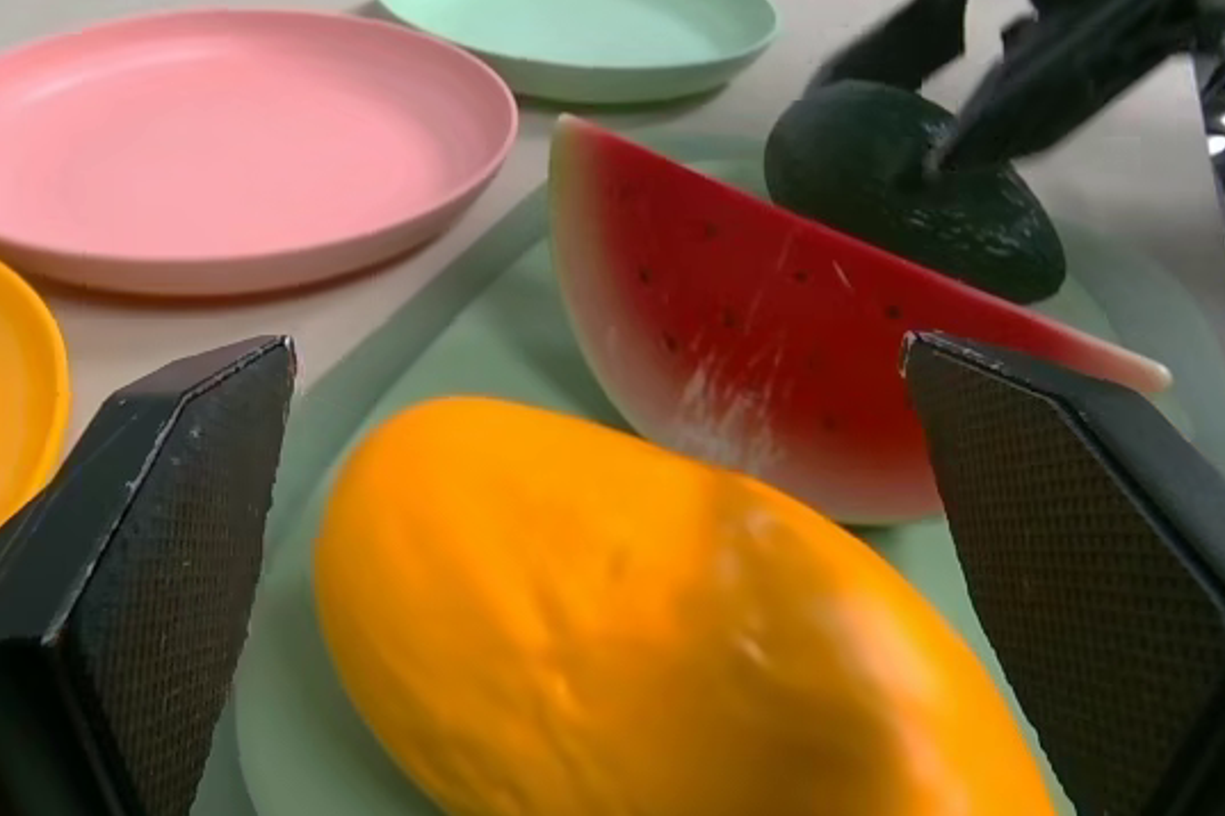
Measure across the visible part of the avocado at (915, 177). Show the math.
True size: about 8.3 cm
Endpoints: (781, 121), (1056, 237)
Size in the image = sqrt((1056 - 781)^2 + (237 - 121)^2) = 298 px
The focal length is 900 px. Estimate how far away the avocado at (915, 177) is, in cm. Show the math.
Distance from the camera = focal length * true size / size in the image = 900 * 8.3 / 298 = 25.1 cm
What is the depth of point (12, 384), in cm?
20.6
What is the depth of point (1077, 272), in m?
0.286
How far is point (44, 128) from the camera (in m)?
0.316
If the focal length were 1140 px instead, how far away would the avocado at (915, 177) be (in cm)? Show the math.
Distance from the camera = focal length * true size / size in the image = 1140 * 8.3 / 298 = 31.8 cm
